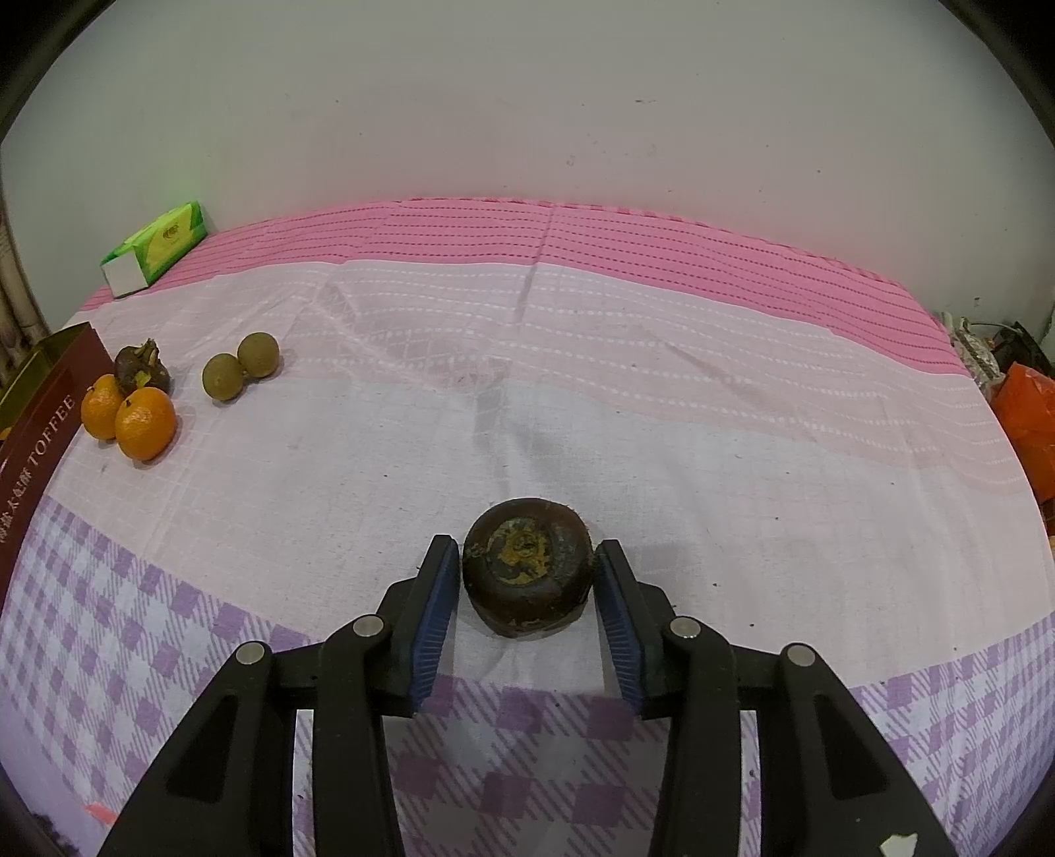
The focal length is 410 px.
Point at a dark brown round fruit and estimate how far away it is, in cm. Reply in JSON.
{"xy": [525, 558], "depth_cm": 10.4}
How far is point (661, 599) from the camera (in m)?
0.087
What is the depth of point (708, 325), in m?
0.218
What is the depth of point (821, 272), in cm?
29.6
